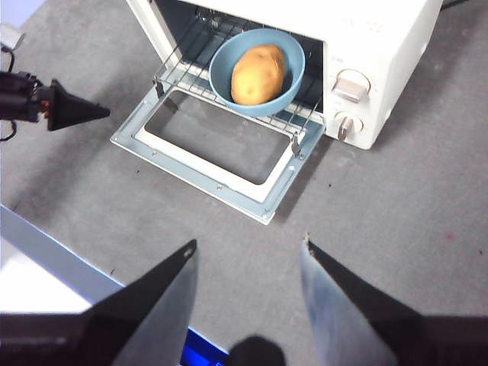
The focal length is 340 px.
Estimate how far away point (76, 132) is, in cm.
61.6
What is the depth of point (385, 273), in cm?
42.5
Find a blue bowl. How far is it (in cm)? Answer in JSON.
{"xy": [226, 57], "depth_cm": 45.9}
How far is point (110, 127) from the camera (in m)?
0.61
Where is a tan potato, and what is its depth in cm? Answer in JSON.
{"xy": [258, 72], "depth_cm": 41.3}
